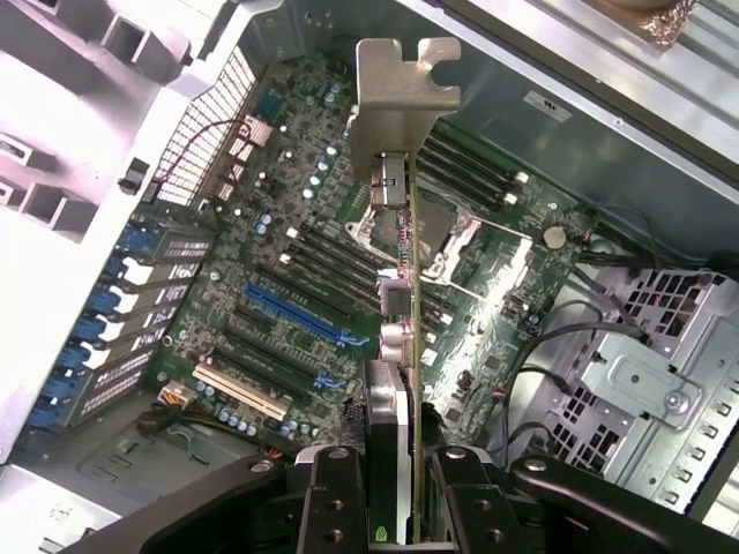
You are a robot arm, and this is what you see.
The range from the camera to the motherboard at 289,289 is 0.385 meters.
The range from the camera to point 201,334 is 0.393 meters.
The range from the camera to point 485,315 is 0.399 meters.
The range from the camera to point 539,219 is 0.396 meters.
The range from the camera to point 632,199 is 0.338 meters.
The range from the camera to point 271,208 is 0.387 meters.
